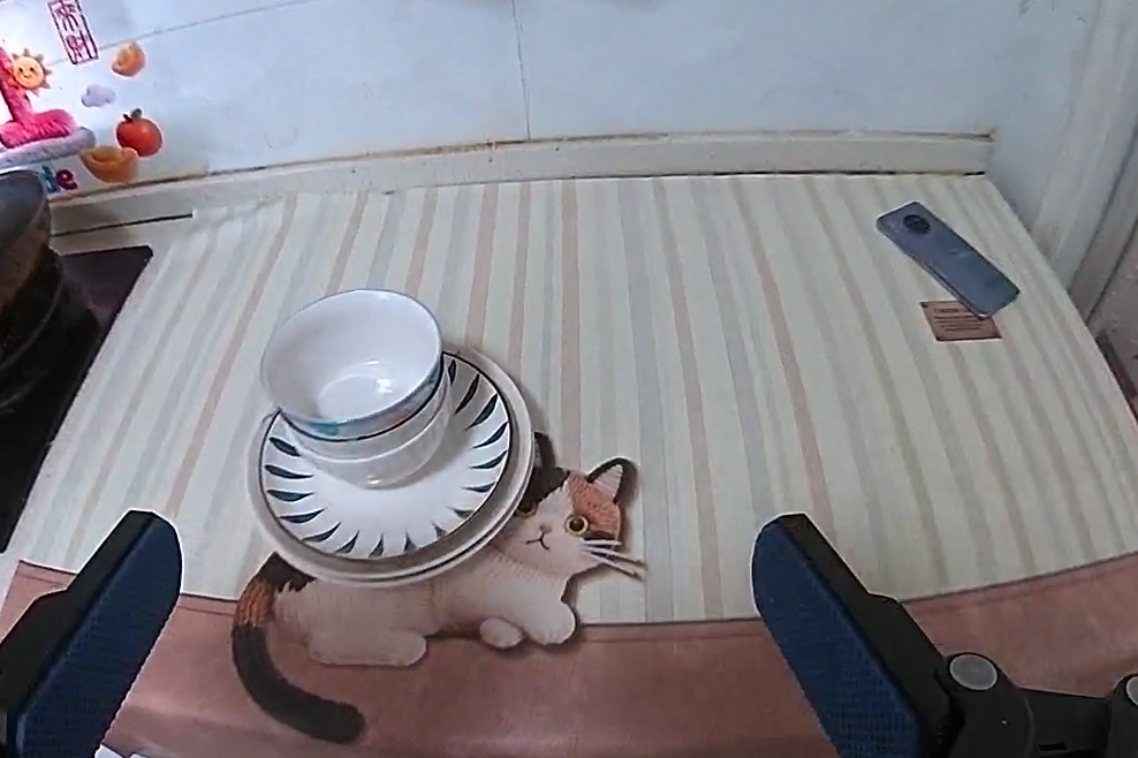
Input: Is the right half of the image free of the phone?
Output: No.
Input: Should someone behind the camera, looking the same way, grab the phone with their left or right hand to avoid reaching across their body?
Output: Right.
